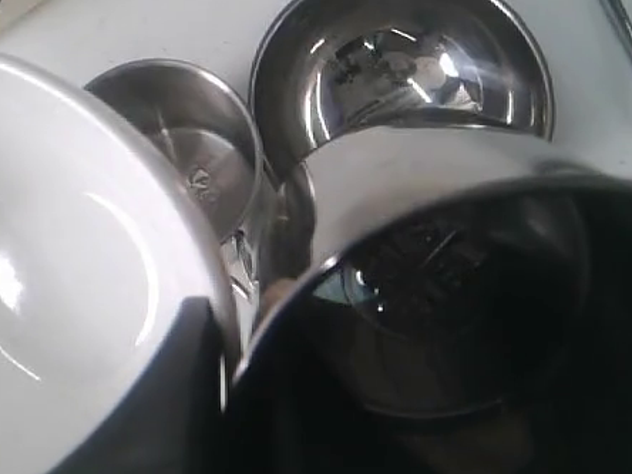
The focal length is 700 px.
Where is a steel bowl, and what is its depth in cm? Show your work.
Pixel: (395, 43)
Endpoints: (252, 83), (533, 40)
Size in the image = √((533 - 252)² + (83 - 40)²) = 284 px
Actual size ≈ 11.3 cm
Depth = focal length · actual size / size in the image = 700 · 11.3 / 284 = 27.9 cm
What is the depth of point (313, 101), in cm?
30.7
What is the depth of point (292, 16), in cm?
29.6
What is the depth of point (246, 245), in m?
0.326
